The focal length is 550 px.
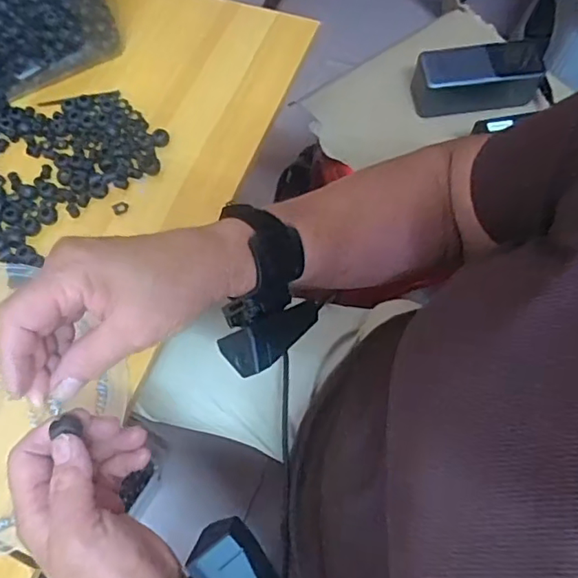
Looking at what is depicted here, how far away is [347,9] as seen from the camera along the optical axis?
1.330 m

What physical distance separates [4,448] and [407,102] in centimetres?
56.2

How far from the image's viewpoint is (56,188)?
1.698ft

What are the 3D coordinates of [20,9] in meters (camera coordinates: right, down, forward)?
(-0.294, -0.301, 0.583)

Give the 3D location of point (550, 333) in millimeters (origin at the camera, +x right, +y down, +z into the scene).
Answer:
(104, 18, 228)

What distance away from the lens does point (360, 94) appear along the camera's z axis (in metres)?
0.673

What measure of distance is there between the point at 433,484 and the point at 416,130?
0.480 metres

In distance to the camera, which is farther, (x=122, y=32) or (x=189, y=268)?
(x=122, y=32)

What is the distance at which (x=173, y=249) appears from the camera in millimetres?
298

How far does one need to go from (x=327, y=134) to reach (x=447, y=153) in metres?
0.270

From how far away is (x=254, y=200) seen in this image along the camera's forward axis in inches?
46.42

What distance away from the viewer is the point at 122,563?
262mm

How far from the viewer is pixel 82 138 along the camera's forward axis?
1.786ft

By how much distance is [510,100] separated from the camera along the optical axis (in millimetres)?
652

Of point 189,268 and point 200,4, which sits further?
point 200,4

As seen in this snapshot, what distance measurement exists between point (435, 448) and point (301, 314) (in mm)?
135

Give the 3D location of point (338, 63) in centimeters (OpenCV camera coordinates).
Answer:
(10.4, -50.9, 127.4)

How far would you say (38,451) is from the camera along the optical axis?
292 millimetres

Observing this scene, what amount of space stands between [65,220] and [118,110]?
5.32 inches

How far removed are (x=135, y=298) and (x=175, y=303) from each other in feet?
0.068
